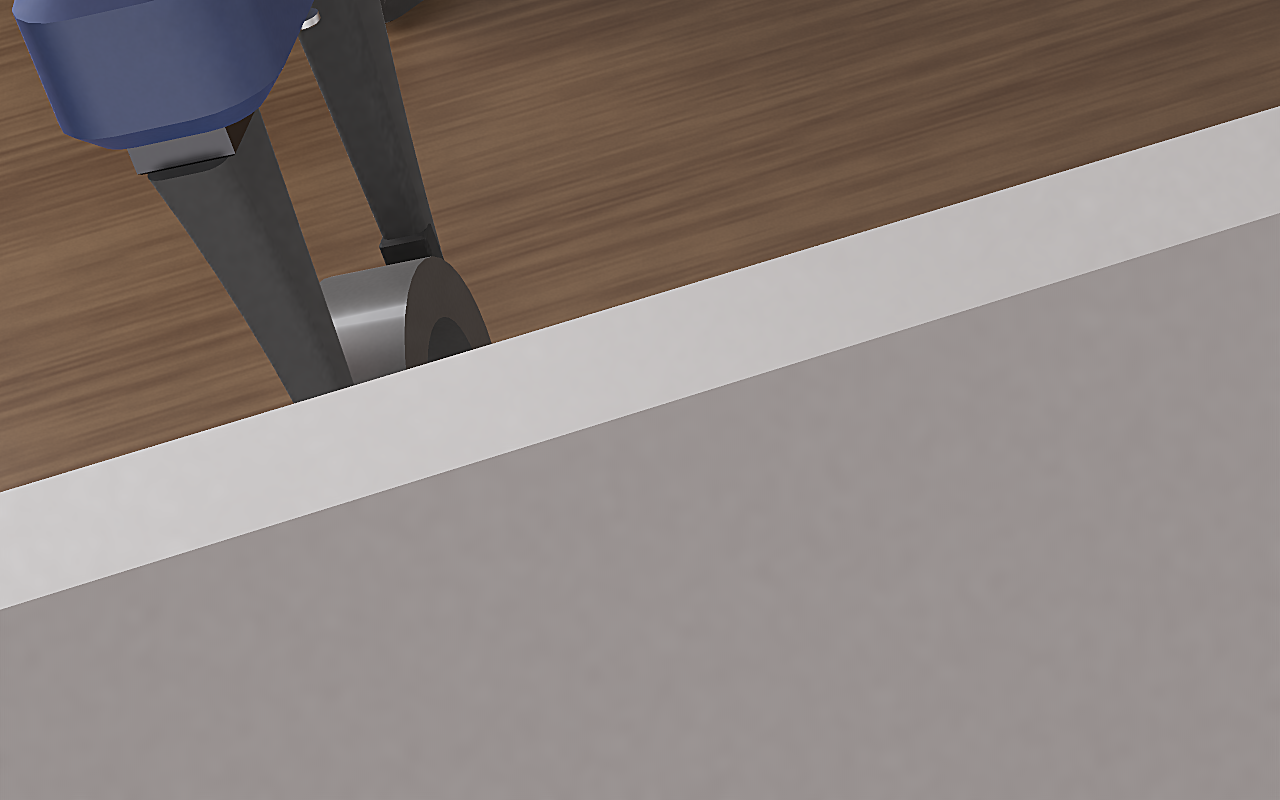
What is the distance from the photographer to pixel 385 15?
112.1cm

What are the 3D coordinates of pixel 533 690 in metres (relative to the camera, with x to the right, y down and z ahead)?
(-0.015, 0.042, 0.603)

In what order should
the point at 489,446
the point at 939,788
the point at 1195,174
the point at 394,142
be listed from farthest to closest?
the point at 394,142
the point at 939,788
the point at 1195,174
the point at 489,446

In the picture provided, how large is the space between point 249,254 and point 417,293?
0.06 m

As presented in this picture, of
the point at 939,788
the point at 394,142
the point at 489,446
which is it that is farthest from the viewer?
the point at 394,142

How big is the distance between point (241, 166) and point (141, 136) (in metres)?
0.02

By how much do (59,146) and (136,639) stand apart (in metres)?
0.55

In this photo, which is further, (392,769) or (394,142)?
(394,142)

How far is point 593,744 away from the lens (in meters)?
0.62

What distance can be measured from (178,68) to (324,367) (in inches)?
2.71

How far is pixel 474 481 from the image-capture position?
0.57 m

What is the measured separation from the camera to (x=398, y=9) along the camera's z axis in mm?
1122

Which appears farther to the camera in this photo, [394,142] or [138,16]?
[394,142]

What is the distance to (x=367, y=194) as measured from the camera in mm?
749

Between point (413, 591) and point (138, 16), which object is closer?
point (413, 591)

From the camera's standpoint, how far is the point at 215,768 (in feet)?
1.92

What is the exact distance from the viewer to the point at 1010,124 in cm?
109.8

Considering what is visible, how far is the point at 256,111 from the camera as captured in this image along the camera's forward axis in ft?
2.20

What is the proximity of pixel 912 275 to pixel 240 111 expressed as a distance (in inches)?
4.66

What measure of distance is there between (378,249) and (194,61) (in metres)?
0.42

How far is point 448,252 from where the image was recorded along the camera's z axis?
3.489 feet

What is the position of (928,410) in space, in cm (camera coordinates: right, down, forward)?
(4.1, 0.1, 59.7)

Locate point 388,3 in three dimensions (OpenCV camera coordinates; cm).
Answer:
(-6.7, -10.5, 111.7)
